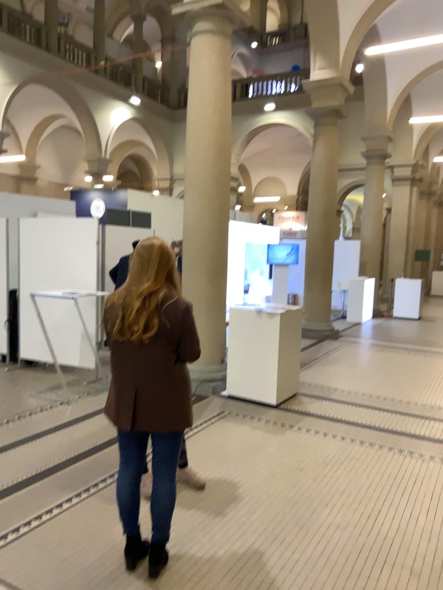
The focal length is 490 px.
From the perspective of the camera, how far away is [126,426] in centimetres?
234

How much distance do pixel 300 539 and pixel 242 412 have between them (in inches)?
83.2

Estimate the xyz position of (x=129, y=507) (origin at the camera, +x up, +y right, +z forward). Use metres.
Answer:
(-1.06, -0.46, 2.44)

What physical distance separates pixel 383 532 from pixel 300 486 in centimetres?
66

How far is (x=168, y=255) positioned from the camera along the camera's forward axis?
7.77ft

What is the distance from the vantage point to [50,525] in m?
2.81

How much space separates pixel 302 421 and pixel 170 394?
8.60 feet

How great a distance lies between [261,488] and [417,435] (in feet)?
5.85

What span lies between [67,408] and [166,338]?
316 centimetres

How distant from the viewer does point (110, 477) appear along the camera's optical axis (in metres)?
3.44

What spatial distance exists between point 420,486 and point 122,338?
2.45m

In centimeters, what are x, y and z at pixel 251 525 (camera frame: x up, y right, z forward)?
(-137, 17, 289)

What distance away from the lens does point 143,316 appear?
2250 millimetres

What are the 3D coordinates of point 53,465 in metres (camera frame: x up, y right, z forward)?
(-1.25, -1.22, 3.56)

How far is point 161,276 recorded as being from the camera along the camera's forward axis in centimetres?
233

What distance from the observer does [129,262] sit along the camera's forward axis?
2381 mm

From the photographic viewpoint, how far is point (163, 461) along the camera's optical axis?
2.39 meters

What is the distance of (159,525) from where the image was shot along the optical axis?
95.2 inches
